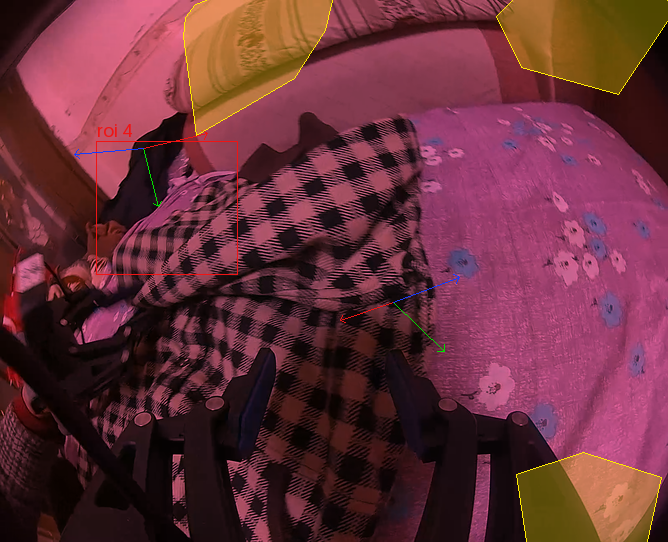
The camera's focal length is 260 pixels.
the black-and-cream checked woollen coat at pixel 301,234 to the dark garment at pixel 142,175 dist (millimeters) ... 711
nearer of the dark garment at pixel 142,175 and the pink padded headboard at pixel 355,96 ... pink padded headboard
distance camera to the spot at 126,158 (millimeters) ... 807
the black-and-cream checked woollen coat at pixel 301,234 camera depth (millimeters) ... 161
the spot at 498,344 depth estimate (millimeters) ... 134
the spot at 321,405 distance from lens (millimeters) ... 146
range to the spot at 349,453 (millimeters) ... 116
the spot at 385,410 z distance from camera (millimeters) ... 126
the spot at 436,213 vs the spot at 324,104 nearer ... spot at 436,213
